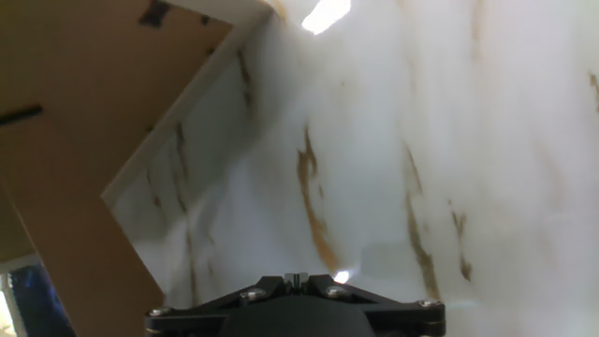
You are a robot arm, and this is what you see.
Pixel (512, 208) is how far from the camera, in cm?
Approx. 24.3 cm
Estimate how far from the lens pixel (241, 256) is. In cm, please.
Approx. 35.0 cm
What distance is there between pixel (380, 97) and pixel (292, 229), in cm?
Approx. 11.9 cm
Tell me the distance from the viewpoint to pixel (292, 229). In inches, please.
Approx. 12.8 in
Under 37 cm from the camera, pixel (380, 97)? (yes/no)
Yes
